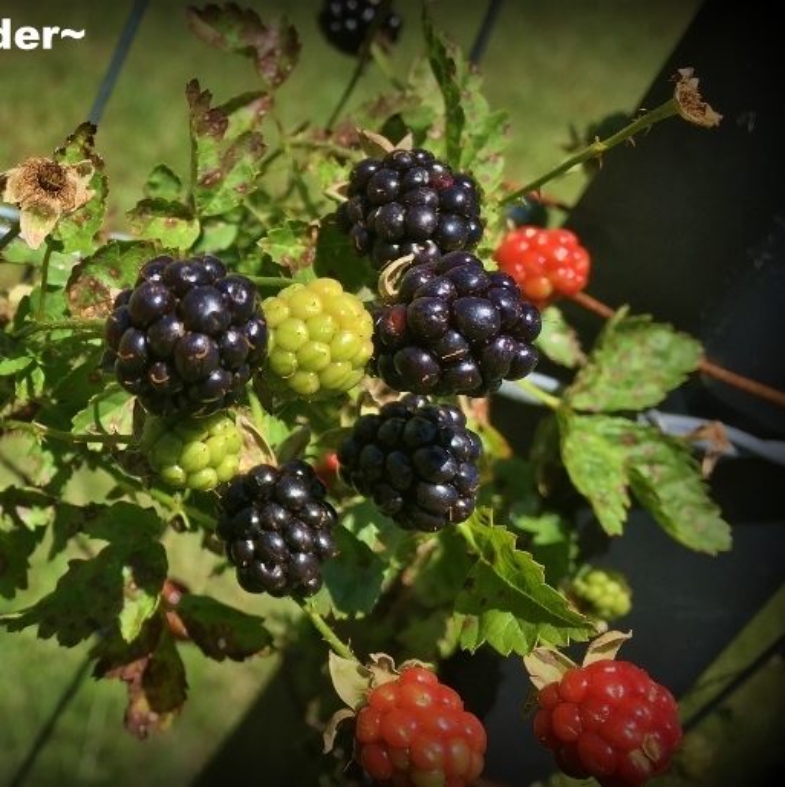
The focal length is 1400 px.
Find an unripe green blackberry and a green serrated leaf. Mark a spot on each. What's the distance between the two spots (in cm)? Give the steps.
Unripe green blackberry: pixel (317, 339), depth: about 17.9 cm
Green serrated leaf: pixel (446, 86), depth: about 24.3 cm
Difference across the image: about 5.0 cm
Depth difference = 24.3 - 17.9 = 6.4 cm
Total distance = sqrt(difference across the image^2 + depth difference^2) = sqrt(5.0^2 + 6.4^2) = 8.1 cm
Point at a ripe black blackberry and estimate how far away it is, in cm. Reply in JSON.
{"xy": [455, 329], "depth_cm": 17.6}
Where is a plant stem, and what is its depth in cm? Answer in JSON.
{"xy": [599, 147], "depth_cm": 20.3}
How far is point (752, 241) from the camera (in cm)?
26.9
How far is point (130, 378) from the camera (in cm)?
17.2
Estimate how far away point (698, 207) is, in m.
0.283
